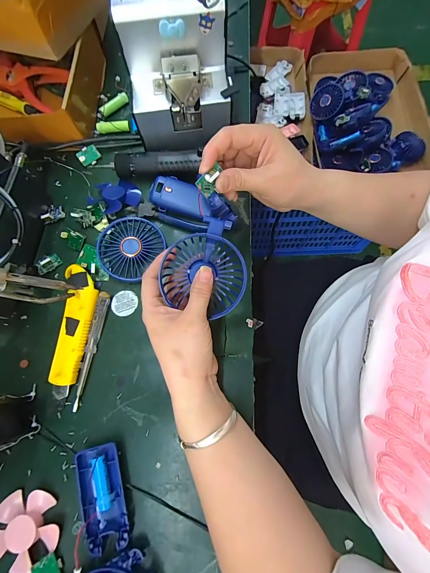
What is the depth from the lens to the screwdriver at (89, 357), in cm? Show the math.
Edges: (106, 292), (73, 412)
Actual size across the view ≈ 15.1 cm
Size in the image = √((106 - 73)² + (412 - 292)²) = 124 px
Focal length ≈ 260 px
Distance = focal length × actual size / size in the image = 260 × 15.1 / 124 = 31.7 cm
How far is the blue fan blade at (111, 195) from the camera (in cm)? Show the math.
Edges: (87, 202), (141, 192)
Actual size across the view ≈ 7.8 cm
Size in the image = √((141 - 87)² + (202 - 192)²) = 55 px
Distance = focal length × actual size / size in the image = 260 × 7.8 / 55 = 36.9 cm
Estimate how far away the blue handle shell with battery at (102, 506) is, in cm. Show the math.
Edges: (101, 445), (118, 551)
Actual size across the view ≈ 11.3 cm
Size in the image = √((118 - 101)² + (551 - 445)²) = 107 px
Distance = focal length × actual size / size in the image = 260 × 11.3 / 107 = 27.5 cm
